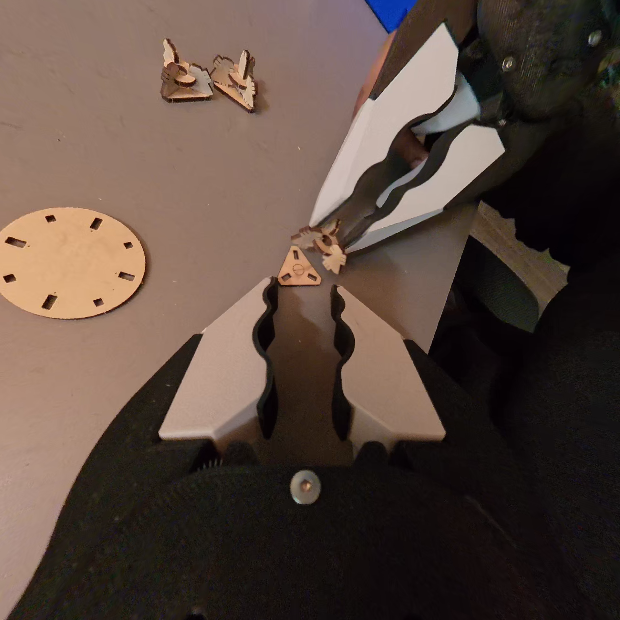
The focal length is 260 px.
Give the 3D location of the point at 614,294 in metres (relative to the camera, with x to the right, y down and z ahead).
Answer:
(0.195, -0.010, 0.167)

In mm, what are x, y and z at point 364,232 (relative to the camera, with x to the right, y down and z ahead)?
(30, -43, 144)

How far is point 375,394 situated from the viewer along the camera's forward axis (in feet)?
0.240

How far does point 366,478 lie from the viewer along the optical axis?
0.169ft

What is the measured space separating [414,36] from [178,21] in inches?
6.61

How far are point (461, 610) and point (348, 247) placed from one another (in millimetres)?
139

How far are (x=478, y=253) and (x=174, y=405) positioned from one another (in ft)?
1.294

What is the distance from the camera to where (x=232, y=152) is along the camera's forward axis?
0.552 feet

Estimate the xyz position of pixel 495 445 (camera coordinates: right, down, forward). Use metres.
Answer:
(0.044, 0.032, 0.061)

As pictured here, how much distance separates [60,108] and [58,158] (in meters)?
0.030

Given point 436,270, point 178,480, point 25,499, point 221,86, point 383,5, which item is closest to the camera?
point 178,480

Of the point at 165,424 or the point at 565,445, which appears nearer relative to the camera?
the point at 165,424

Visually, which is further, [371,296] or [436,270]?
[436,270]

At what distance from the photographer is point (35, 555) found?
90 mm

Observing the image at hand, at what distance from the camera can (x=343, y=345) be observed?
107mm

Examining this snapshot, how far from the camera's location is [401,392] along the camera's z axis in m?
0.074

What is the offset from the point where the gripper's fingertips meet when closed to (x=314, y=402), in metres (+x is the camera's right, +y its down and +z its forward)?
(0.002, 0.066, -0.006)

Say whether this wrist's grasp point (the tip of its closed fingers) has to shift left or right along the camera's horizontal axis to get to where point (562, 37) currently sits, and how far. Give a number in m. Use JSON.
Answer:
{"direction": "right", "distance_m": 0.114}

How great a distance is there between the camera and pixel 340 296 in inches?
4.79

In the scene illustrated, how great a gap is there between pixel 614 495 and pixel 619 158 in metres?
0.254

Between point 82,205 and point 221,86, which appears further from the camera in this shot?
point 221,86

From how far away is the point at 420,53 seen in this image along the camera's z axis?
11.6 centimetres

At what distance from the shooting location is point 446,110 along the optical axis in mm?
147

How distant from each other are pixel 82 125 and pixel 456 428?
0.687 ft

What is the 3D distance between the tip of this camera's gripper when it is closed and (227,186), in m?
0.080

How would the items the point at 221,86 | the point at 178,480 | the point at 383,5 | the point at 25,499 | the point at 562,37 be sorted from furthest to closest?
the point at 383,5, the point at 221,86, the point at 562,37, the point at 25,499, the point at 178,480

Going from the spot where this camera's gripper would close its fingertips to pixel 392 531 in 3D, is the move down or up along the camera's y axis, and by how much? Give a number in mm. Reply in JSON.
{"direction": "down", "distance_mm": 52}
